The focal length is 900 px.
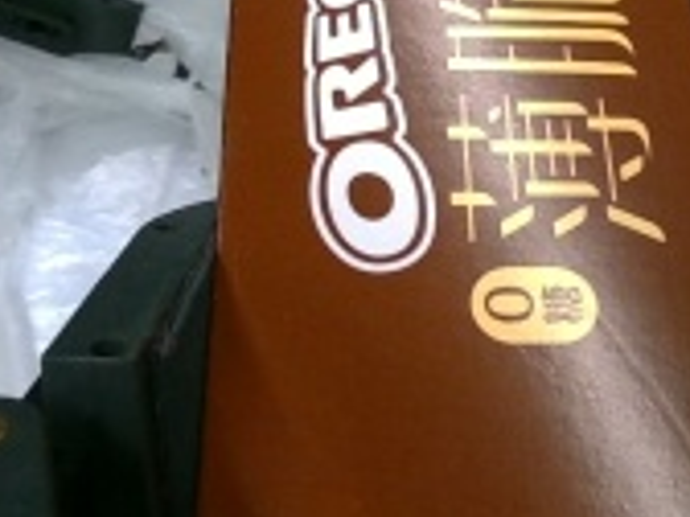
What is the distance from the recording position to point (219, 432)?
8.4 centimetres

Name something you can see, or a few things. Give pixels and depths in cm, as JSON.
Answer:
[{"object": "box", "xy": [494, 256], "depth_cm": 8.9}]

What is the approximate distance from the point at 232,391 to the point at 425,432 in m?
0.019

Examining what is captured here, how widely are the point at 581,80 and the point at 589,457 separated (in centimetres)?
4.1

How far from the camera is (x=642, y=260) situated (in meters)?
0.088

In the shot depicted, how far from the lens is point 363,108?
0.096m

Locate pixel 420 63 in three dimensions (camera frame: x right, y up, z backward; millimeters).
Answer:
(9, 21, -97)

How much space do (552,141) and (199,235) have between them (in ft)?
0.125

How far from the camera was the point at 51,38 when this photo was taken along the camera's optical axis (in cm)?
26.0

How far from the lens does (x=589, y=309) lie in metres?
0.086

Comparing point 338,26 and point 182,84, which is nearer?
point 338,26

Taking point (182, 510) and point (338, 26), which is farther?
point (338, 26)

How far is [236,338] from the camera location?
0.088 metres

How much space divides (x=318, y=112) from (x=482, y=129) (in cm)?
1.8

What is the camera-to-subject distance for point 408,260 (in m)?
0.089

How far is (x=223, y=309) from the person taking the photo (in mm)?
89

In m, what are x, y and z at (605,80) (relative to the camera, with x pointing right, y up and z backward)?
(0.029, 0.020, -0.096)

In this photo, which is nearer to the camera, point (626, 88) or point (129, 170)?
point (626, 88)
